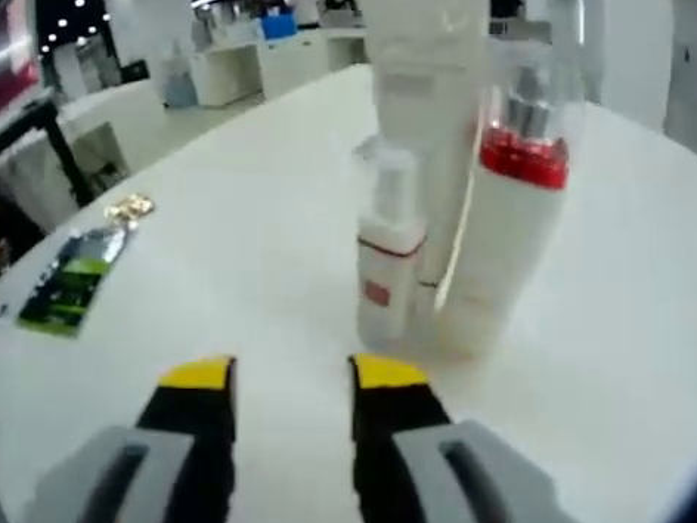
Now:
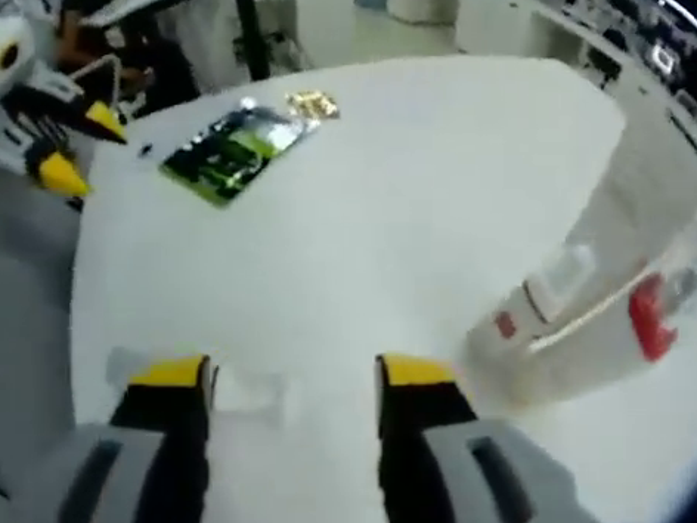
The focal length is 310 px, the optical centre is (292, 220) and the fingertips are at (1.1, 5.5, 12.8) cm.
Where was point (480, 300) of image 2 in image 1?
[336, 284]
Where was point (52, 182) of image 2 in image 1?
out of view
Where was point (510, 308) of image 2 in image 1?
[366, 271]
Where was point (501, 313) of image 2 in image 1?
[364, 284]
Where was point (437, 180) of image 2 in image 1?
[261, 217]
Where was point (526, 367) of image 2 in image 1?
[442, 322]
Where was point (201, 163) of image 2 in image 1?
[48, 303]
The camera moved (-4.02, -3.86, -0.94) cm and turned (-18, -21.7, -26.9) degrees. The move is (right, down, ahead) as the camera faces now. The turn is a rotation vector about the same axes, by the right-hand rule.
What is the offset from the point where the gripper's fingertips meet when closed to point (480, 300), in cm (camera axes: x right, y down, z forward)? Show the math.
Match in image 1: (336, 284)
Lens distortion: too large to triangulate
Estimated depth ≈ 20.2 cm
Right of the camera ≈ 14.5 cm
Down from the camera ≈ 6.2 cm
From the fingertips = (right, down, depth) - fingertips = (14.5, 6.2, 20.2) - (1.1, 5.5, 12.8) = (13.4, 0.7, 7.4) cm
Is that point where the fingertips would close? no
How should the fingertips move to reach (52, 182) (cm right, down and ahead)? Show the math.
Match in image 1: out of view, so can't triangulate
Estimated depth ≈ 18.1 cm
Right of the camera ≈ -18.2 cm
Down from the camera ≈ -2.9 cm
From the fingertips = (right, down, depth) - fingertips = (-18.2, -2.9, 18.1) - (1.1, 5.5, 12.8) = (-19.3, -8.4, 5.3) cm
Is that point where the fingertips would close? no
